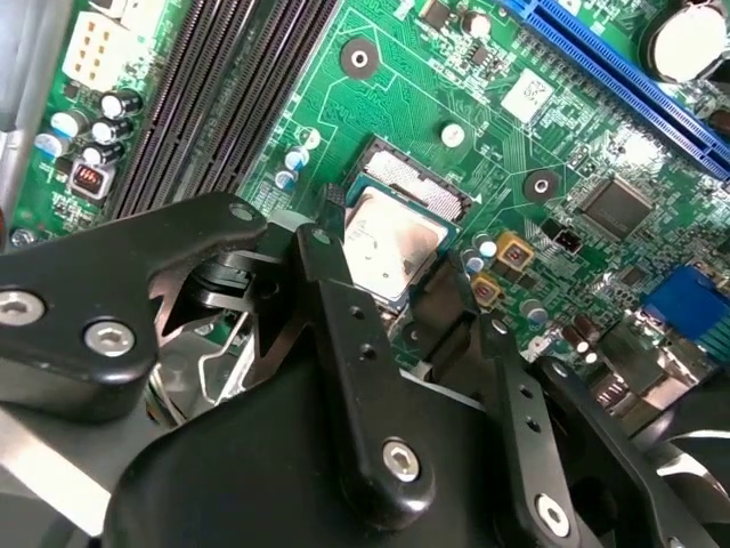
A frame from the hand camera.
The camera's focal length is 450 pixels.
depth order the spot at (323, 33) vs the spot at (653, 501) - farther:
spot at (323, 33)
sensor-to-spot at (576, 465) distance (cm):
10
camera range to the spot at (41, 29) (cm):
14
the spot at (705, 397) distance from lens (cm):
13
the spot at (629, 21) camera depth (cm):
13
the spot at (491, 96) depth estimate (cm):
14
real distance the spot at (653, 501) to the spot at (629, 21) (cm):
13
